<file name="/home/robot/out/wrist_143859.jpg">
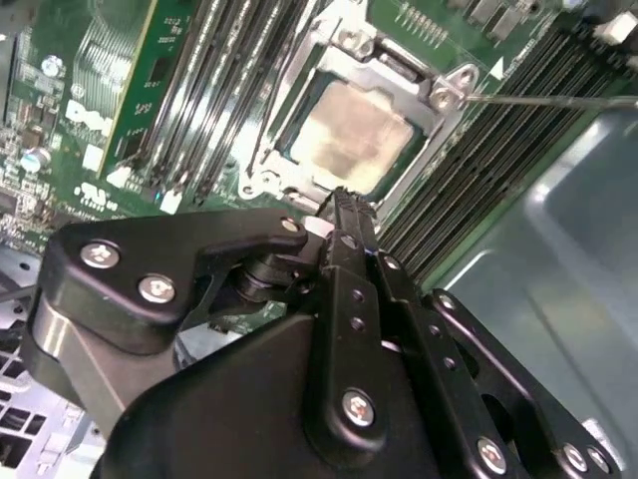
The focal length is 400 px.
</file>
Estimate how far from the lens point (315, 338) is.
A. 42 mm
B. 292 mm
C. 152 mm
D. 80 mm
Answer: D
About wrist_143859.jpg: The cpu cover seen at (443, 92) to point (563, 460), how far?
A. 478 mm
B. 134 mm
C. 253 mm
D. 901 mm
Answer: B
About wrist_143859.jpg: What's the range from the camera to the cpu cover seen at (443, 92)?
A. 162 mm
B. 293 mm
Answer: A
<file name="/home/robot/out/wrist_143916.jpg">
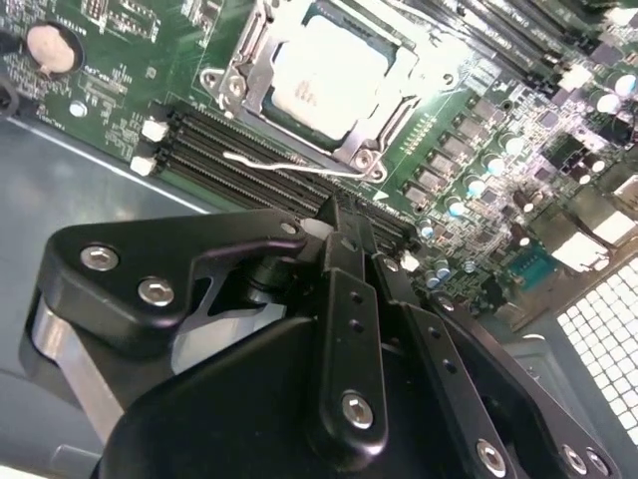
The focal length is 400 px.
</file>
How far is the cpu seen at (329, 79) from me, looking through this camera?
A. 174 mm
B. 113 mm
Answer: A
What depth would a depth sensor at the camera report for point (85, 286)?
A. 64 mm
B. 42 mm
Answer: A
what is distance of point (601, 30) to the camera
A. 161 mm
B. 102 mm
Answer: A
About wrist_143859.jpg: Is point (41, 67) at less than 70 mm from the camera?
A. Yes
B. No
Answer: B
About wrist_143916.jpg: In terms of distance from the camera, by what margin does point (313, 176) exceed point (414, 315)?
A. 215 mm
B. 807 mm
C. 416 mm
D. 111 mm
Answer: D
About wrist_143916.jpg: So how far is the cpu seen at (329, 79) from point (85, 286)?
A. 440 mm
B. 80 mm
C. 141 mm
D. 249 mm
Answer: C
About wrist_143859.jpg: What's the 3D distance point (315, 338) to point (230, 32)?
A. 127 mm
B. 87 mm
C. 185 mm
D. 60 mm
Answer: A
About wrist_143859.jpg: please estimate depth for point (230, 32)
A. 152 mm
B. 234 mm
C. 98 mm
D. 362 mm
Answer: A
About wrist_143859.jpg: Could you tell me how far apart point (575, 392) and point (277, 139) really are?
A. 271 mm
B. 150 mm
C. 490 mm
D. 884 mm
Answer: B
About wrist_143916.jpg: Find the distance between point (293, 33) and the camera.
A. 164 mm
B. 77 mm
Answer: A
